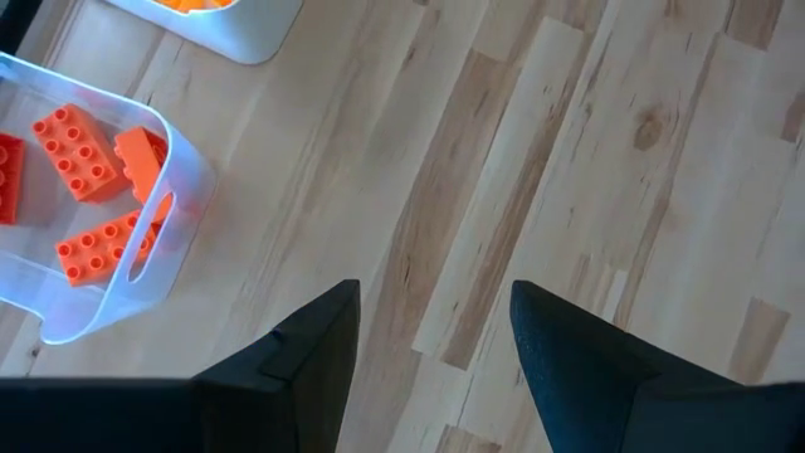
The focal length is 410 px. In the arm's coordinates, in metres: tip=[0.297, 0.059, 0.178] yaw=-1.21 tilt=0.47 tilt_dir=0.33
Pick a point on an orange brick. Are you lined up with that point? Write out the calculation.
Orange brick: at (68, 132)
Going straight down, the gripper lands at: (417, 287)
Offset right in the picture ≈ -0.237 m
Offset up in the picture ≈ 0.105 m
Picture right, in the arm's axes = (cos(yaw), sin(yaw)) = (cos(-1.21), sin(-1.21)) = (0.353, -0.936)
Picture up, in the arm's axes = (-sin(yaw), cos(yaw)) = (0.936, 0.353)
Move = offset right · picture right + offset up · picture up = -0.237 · (0.353, -0.936) + 0.105 · (0.936, 0.353) = (0.015, 0.259) m
Target = tip + move = (0.297, 0.059) + (0.015, 0.259) = (0.312, 0.318) m
Distance to move = √(0.015² + 0.259²) = 0.259 m
Lined up (within 0.02 m)? 0.259 ≥ 0.02, so no
